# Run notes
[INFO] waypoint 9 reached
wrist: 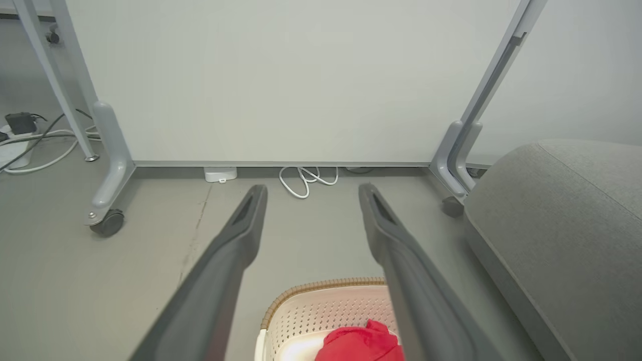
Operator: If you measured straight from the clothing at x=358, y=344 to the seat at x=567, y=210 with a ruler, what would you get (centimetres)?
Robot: About 42.0 centimetres.
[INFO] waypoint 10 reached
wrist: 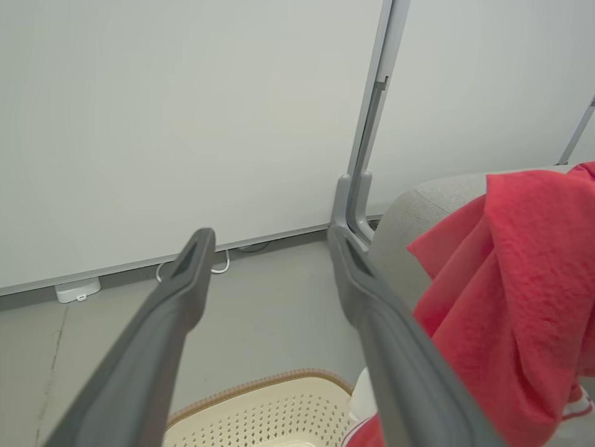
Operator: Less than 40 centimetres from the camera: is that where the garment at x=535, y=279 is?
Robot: Yes.
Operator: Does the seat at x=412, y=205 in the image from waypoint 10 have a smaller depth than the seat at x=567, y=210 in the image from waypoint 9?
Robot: No.
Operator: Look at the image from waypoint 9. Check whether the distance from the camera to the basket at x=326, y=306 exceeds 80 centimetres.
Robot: No.
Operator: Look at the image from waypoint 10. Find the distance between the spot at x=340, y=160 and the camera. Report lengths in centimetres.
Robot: About 84.1 centimetres.
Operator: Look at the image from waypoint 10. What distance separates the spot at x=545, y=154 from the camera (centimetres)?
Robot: About 126.1 centimetres.
